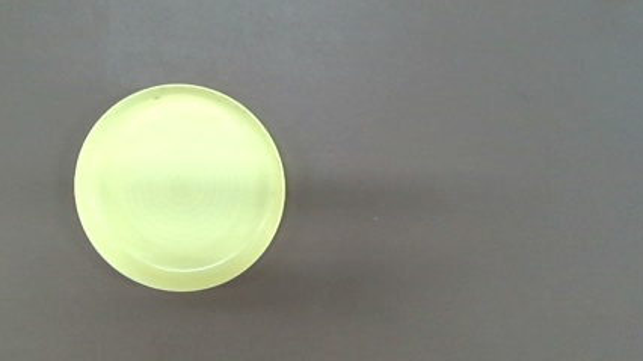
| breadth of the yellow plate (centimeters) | 18.6 |
